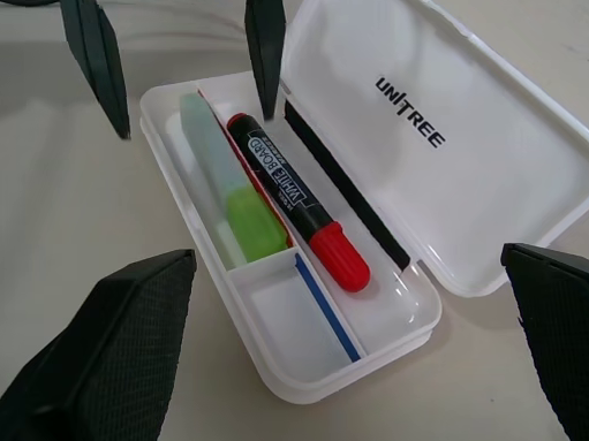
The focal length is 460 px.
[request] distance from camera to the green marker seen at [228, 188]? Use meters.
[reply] about 0.216 meters
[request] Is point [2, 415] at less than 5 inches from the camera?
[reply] yes
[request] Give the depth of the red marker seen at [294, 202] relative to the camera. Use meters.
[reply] about 0.223 meters
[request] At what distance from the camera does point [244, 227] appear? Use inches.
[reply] about 8.1 inches
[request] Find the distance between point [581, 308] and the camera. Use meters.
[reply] about 0.072 meters
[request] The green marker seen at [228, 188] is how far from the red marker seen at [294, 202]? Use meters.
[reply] about 0.032 meters
